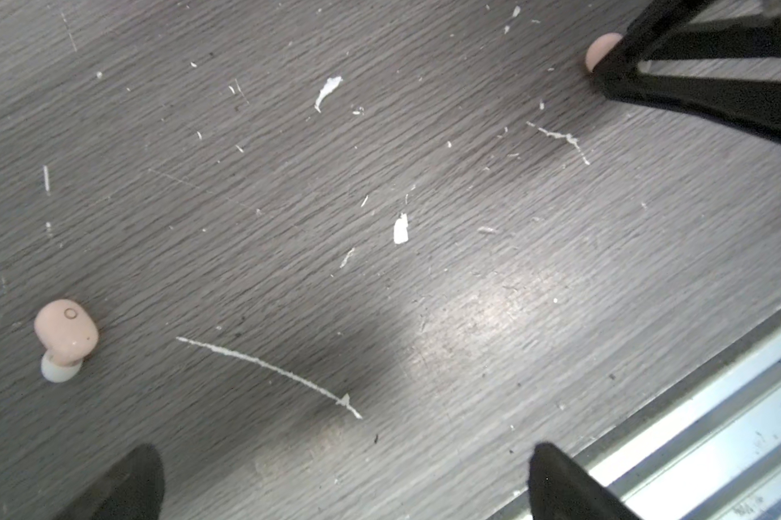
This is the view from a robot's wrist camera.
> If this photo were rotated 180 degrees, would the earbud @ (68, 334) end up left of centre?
no
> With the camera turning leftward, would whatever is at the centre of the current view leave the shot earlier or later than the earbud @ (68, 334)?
earlier
